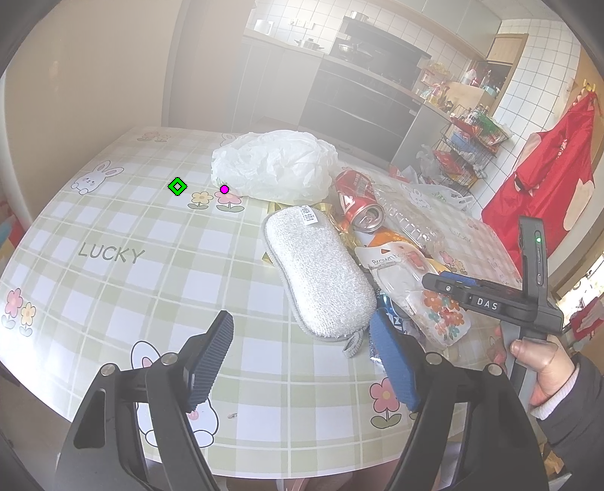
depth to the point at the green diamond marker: 0.296 m
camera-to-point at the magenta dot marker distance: 0.302 m
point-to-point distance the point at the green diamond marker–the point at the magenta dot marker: 0.075 m
